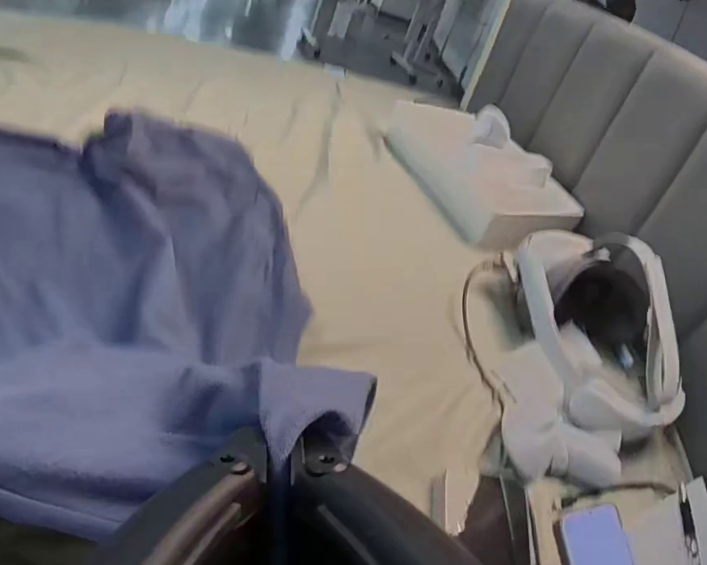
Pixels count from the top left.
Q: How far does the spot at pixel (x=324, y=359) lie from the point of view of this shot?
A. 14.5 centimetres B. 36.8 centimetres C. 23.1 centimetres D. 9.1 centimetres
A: B
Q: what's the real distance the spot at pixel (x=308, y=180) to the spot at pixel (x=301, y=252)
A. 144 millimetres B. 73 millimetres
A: A
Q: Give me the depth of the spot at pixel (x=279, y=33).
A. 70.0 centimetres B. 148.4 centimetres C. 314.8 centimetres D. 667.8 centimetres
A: C
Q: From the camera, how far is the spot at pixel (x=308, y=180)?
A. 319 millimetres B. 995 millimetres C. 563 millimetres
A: C
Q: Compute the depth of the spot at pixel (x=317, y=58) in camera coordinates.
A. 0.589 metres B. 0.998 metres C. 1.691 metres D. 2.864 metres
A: D
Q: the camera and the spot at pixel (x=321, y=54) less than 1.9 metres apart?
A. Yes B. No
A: B
